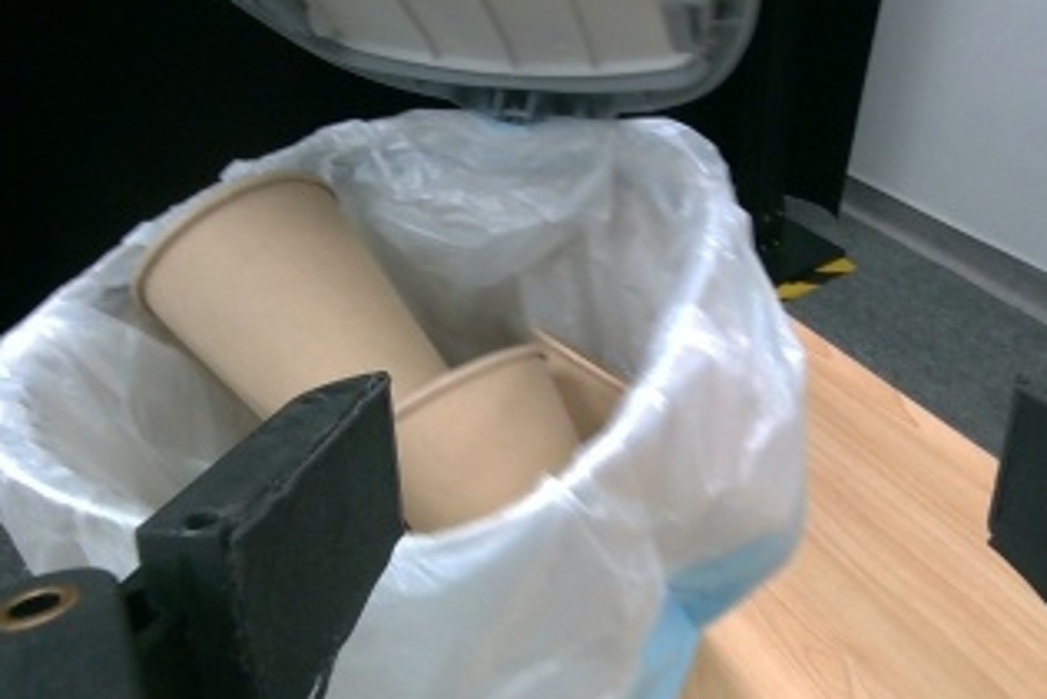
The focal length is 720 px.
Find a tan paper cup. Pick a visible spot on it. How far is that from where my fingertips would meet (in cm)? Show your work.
Where the fingertips would meet: pixel (687, 415), depth ≈ 11.2 cm
Tan paper cup: pixel (263, 286), depth ≈ 21.3 cm
Forward = object depth − fingertip depth = 21.3 − 11.2 = 10.1 cm
Right of the fingertips ≈ -11.8 cm
Down from the fingertips ≈ -3.1 cm
Straight-line distance = √(forward² + right² + down²) = √(10.1² + (-11.8)² + (-3.1)²) = 15.8 cm
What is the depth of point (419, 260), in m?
0.299
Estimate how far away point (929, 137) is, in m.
1.585
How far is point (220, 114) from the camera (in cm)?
105.8
